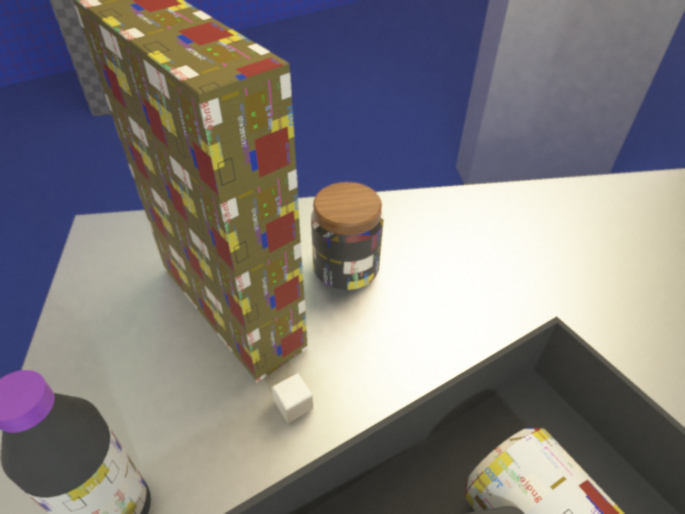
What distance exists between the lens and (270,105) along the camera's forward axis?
304 mm

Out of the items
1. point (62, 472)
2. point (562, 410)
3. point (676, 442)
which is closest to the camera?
point (62, 472)

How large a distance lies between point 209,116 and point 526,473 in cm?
29.7

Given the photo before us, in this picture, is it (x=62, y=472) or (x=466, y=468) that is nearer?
(x=62, y=472)

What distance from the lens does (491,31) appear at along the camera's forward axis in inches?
61.65

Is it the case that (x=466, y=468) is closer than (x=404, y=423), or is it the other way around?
(x=404, y=423)

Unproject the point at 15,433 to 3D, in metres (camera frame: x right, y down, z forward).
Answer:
(-0.176, 0.095, 0.277)

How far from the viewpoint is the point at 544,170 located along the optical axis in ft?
6.178

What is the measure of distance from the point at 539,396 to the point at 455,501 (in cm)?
12.7

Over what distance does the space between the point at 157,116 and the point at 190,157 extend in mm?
43

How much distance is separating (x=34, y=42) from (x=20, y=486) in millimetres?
2685

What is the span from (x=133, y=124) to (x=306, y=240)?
0.255 m

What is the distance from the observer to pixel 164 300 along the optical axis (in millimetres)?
540

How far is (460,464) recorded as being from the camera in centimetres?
41.7

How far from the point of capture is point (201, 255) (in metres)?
0.417

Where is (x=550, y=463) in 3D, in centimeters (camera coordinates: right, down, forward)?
(13.8, 13.7, 34.1)

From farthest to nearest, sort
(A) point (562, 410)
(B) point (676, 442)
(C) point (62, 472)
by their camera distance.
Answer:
(A) point (562, 410) → (B) point (676, 442) → (C) point (62, 472)

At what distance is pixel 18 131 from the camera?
2.145 metres

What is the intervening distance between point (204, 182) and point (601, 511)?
32.4cm

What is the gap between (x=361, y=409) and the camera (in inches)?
17.86

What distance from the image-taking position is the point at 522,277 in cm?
56.8

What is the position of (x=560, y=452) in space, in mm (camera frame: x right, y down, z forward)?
(150, 134, 353)
